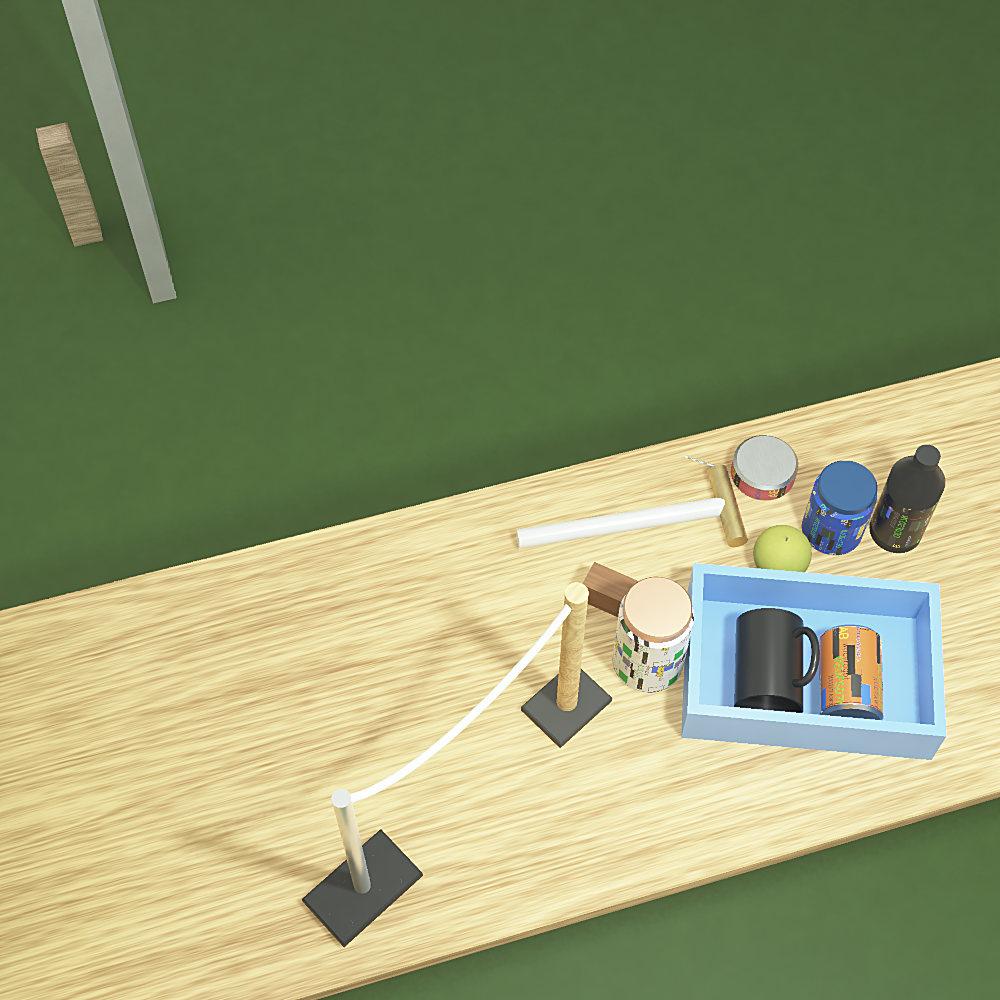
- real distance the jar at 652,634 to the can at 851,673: 0.8 feet.
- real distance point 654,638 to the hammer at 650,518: 0.9 feet.
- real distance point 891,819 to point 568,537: 1.7 feet.
